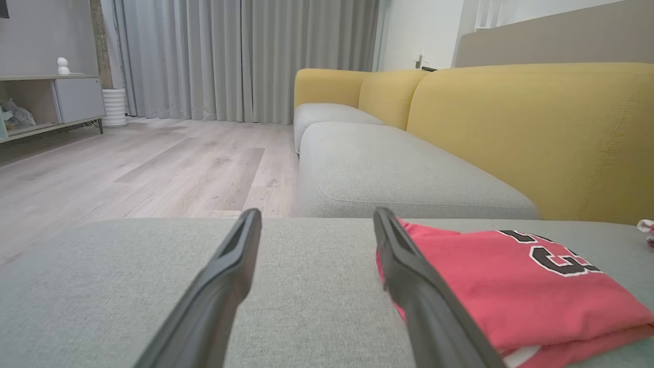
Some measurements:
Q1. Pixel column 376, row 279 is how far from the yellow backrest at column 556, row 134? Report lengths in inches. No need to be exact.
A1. 28 in.

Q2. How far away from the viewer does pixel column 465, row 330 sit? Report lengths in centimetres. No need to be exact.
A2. 6 cm.

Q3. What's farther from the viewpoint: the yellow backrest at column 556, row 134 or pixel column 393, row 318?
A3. The yellow backrest at column 556, row 134.

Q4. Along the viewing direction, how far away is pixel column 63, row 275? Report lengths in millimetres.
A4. 276 mm.

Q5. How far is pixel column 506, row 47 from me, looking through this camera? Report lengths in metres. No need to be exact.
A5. 1.34 m.

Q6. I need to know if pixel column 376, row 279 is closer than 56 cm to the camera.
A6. Yep.

